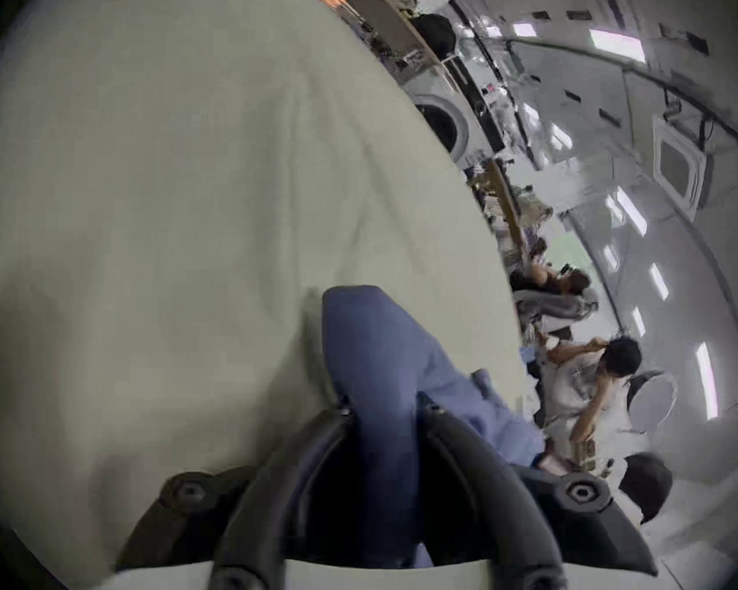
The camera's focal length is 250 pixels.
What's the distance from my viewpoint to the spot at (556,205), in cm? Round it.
514 centimetres
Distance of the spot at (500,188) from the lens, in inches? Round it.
49 inches
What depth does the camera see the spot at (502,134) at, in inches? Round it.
40 inches
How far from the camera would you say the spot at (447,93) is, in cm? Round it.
87 centimetres
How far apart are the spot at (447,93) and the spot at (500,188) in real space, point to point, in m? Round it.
0.64 metres
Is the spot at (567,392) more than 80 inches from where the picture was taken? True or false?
false
